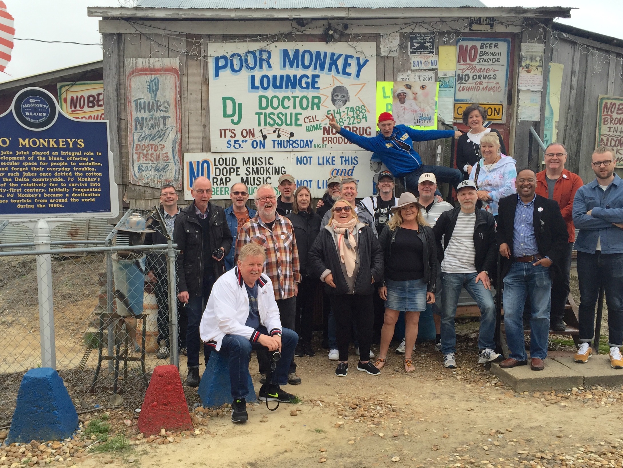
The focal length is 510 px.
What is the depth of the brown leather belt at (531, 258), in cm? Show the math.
Edge pixels: (515, 260), (543, 257)
True size ≈ 29.5 cm
Apparent size = √((543 − 515)² + (260 − 257)²) = 28 px
Depth = focal length × true size / apparent size = 510 × 29.5 / 28 = 537.3 cm
